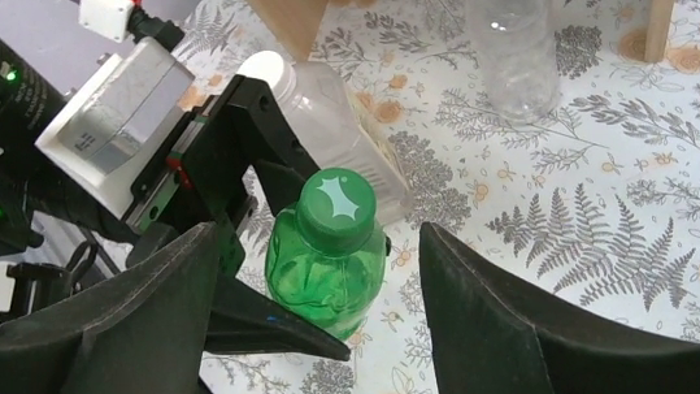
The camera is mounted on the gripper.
[request] If the gripper's fingertips can go 28 mm, is the small green bottle at (326, 251) close enough to reach in a straight line?
[reply] Nope.
[request] The opaque white bottle at (335, 128) is the goal: which vertical direction on screen gets the small green bottle at (326, 251) there?
[reply] Up.
[request] Does the gripper lie to the right of the opaque white bottle at (335, 128) in the frame?
[reply] Nope.
